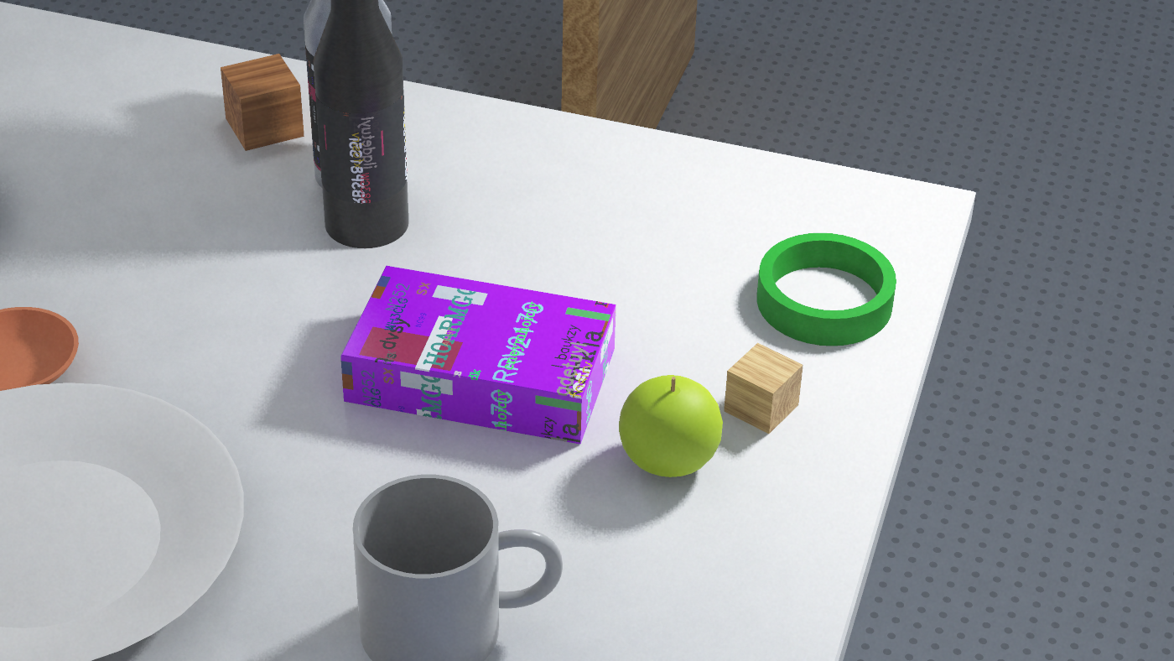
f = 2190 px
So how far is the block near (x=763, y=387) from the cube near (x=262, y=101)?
A string stretched from the block near (x=763, y=387) to the cube near (x=262, y=101) would measure 1.5 feet.
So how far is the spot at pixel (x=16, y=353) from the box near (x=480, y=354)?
A string stretched from the spot at pixel (x=16, y=353) to the box near (x=480, y=354) would measure 1.0 feet.
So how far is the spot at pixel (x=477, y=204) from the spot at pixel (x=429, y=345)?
A string stretched from the spot at pixel (x=477, y=204) to the spot at pixel (x=429, y=345) would measure 0.7 feet.
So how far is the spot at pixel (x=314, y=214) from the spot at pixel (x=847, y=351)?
A string stretched from the spot at pixel (x=314, y=214) to the spot at pixel (x=847, y=351) would measure 1.3 feet.
